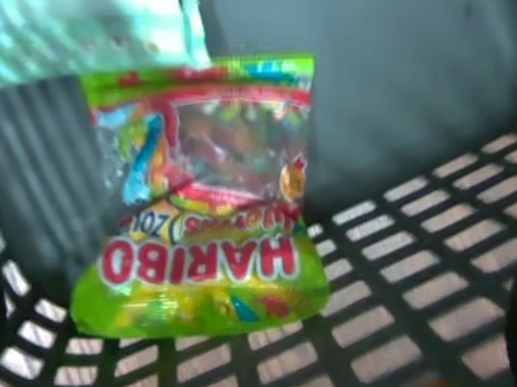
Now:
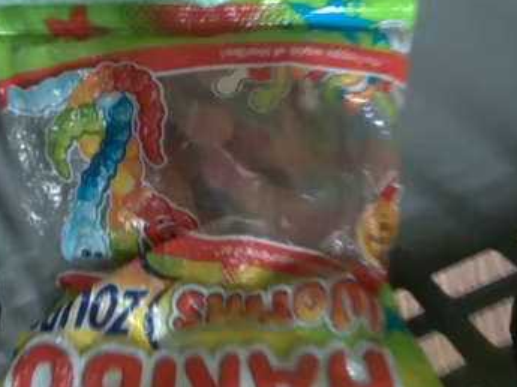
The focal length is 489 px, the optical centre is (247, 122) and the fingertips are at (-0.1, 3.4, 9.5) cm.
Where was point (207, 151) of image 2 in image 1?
[199, 142]
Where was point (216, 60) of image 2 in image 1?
[204, 97]
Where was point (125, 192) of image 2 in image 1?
[158, 164]
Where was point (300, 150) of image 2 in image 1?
[248, 141]
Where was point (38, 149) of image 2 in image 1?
[112, 144]
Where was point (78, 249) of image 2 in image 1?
[132, 198]
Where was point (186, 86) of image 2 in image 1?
[188, 109]
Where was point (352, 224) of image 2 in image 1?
[277, 179]
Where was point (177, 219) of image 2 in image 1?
[185, 178]
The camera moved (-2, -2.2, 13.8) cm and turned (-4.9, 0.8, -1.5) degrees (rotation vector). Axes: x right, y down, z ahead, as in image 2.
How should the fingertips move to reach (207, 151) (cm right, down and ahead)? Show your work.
Match in image 1: (199, 142)
Lens distortion: small
With the camera's turn undone = (199, 142) rotated by (4.9, -0.8, 1.5) degrees = (192, 99)
Disparity in y = 99 − 151 = -52 px
Pixels from centre = 99 − 122 = -23 px
Depth = (focal length × move down − pixels from centre × move ahead) / disparity = (489 × (-2.2) − (-23) × 13.8) / (-52) = (-1075.8 − (-317.4)) / (-52) = -758.4 / (-52) = 14.6 cm
Right of the camera = (x − centre x) × depth / focal length = (207 − 247) × 14.6 / 489 = -1.2 cm
Down from the camera = (y − centre y) × depth / focal length = (151 − 122) × 14.6 / 489 = 0.9 cm
From the fingertips = (right, down, depth) − fingertips = (-1.2, 0.9, 14.6) − (-0.1, 3.4, 9.5) = (-1.1, -2.5, 5.1) cm
Is that point where the fingertips would close? no
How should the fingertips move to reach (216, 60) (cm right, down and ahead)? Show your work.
Match in image 1: (204, 97)
Lens distortion: small, but there's too little parallax to triangulate reliably
Depth ≈ 15.4 cm
Right of the camera = (x − centre x) × depth / focal length = (216 − 247) × 15.4 / 489 = -1.0 cm
Down from the camera = (y − centre y) × depth / focal length = (60 − 122) × 15.4 / 489 = -2.0 cm
From the fingertips = (right, down, depth) − fingertips = (-1.0, -2.0, 15.4) − (-0.1, 3.4, 9.5) = (-0.9, -5.4, 5.9) cm
Is that point where the fingertips would close? no
